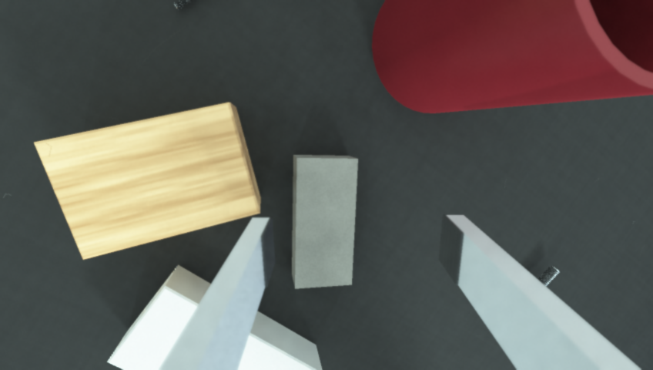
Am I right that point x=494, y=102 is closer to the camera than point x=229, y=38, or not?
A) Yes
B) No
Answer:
A)
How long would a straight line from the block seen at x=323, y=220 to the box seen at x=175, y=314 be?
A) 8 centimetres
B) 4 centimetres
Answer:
A)
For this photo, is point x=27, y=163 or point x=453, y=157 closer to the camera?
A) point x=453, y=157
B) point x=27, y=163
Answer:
B)
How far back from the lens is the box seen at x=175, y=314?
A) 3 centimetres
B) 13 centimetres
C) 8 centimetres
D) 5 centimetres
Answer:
B)
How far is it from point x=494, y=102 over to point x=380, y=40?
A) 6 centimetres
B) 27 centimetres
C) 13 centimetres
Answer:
A)
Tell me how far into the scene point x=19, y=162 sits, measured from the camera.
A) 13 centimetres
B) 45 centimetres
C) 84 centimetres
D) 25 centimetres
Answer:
A)
